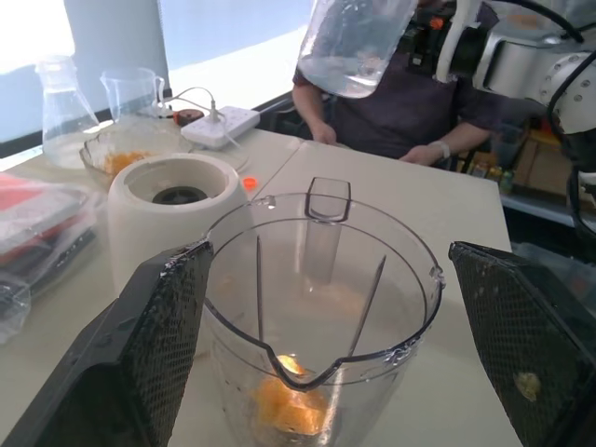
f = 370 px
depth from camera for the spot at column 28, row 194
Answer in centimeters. 40.7 cm
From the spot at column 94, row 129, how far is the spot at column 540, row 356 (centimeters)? 66.4 cm
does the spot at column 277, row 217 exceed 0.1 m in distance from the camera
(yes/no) Yes
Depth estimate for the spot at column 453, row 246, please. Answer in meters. 0.098 m
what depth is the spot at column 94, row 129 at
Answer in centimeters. 58.8 cm
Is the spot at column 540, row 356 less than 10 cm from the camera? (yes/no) Yes
